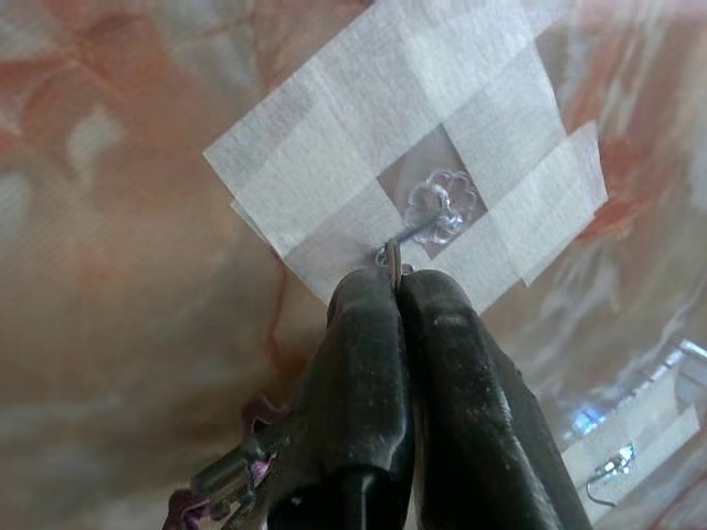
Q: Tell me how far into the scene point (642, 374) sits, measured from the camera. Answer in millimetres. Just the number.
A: 214
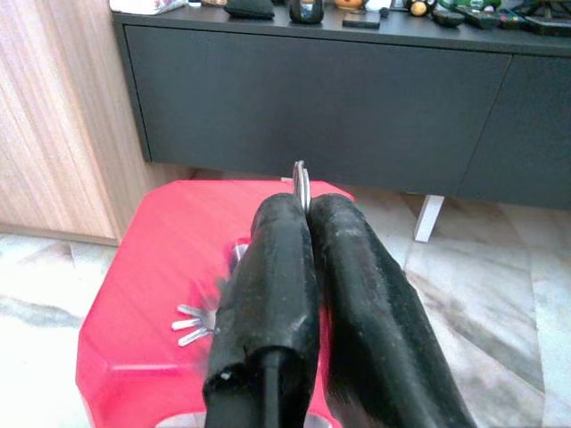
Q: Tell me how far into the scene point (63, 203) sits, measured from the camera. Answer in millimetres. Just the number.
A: 860
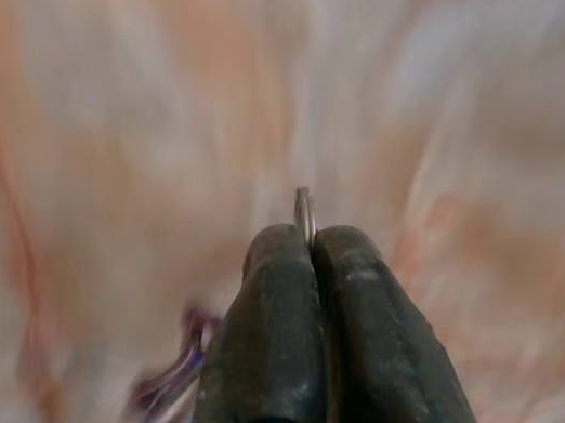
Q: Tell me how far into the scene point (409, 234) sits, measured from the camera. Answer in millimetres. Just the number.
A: 199
